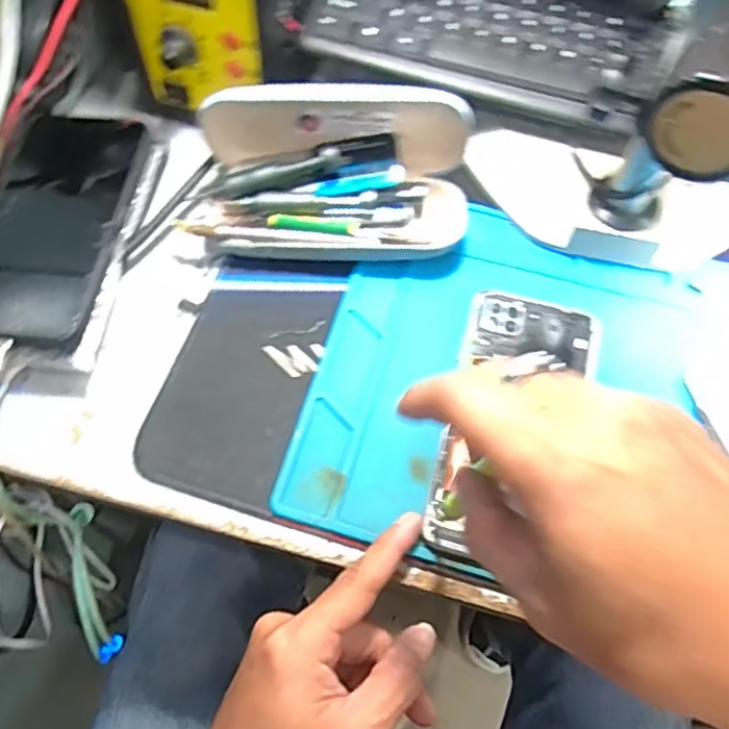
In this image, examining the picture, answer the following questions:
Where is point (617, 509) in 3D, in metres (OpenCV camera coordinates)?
(0.067, 0.038, 0.173)

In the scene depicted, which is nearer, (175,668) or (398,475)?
(398,475)

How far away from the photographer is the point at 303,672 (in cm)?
28.0

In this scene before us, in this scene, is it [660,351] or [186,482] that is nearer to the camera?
[186,482]

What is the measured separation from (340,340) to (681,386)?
0.649 feet

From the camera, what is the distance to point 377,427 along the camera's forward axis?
0.361m

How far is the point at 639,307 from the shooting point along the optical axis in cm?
39.8

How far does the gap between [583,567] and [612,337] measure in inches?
9.30

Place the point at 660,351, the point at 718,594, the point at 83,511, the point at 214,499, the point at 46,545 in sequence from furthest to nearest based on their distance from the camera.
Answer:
the point at 46,545 > the point at 83,511 > the point at 660,351 > the point at 214,499 > the point at 718,594

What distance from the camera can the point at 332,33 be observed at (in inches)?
16.87

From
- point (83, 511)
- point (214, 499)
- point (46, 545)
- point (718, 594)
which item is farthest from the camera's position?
point (46, 545)

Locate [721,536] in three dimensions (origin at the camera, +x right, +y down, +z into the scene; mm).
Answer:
(94, 46, 173)

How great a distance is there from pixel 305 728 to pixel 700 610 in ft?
0.590

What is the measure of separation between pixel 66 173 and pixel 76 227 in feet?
0.116

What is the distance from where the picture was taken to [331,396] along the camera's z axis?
14.50 inches

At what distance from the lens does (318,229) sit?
0.400m

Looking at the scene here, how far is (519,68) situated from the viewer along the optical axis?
423 mm

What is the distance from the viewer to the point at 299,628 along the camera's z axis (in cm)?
29.1

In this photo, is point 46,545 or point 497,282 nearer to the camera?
point 497,282

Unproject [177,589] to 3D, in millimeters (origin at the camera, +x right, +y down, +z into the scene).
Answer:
(-143, 173, 501)

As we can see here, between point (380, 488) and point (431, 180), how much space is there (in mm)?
198

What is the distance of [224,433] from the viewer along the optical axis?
0.360 metres
